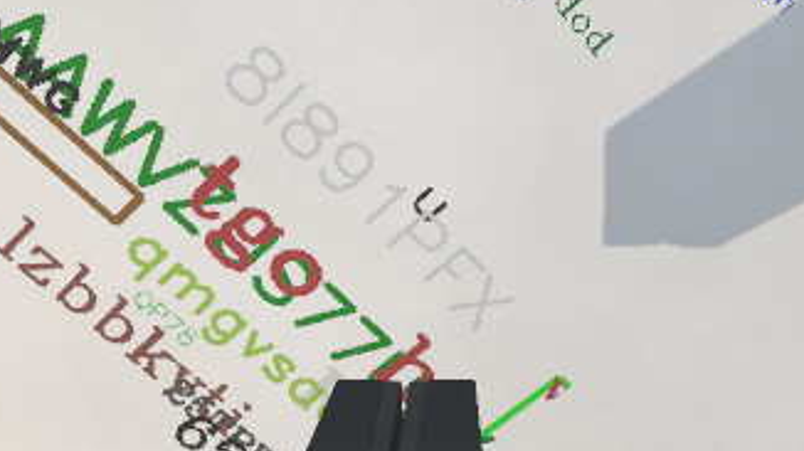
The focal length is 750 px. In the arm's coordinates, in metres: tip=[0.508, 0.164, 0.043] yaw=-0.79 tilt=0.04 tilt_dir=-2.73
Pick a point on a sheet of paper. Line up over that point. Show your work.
Sheet of paper: at (452, 154)
Going straight down, the gripper lands at: (425, 326)
Offset right in the image: about 0.006 m
Offset up in the image: about 0.035 m
Image right, in the arm's axes = (cos(yaw), sin(yaw)) = (cos(-0.79), sin(-0.79)) = (0.704, -0.710)
Image up, in the arm's axes = (-sin(yaw), cos(yaw)) = (0.710, 0.704)
Move = offset right * image right + offset up * image up = 0.006 * (0.704, -0.710) + 0.035 * (0.710, 0.704) = (0.029, 0.020) m
Goal = tip + move = (0.508, 0.164) + (0.029, 0.020) = (0.537, 0.184) m
Distance to move = sqrt(0.029^2 + 0.020^2) = 0.035 m
Lined up before moving (within 0.02 m)? 0.035 >= 0.02, so no
